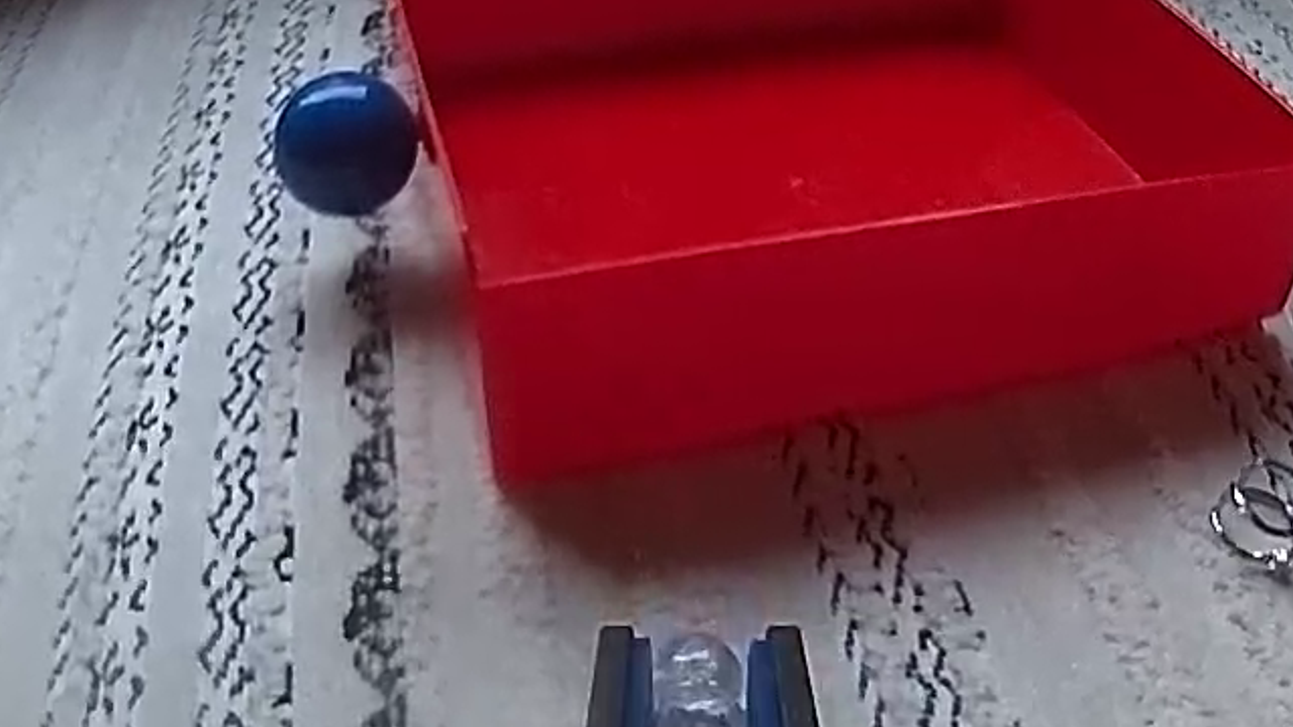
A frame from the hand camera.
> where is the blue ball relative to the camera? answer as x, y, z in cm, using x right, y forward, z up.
[-7.2, 26.7, 4.8]
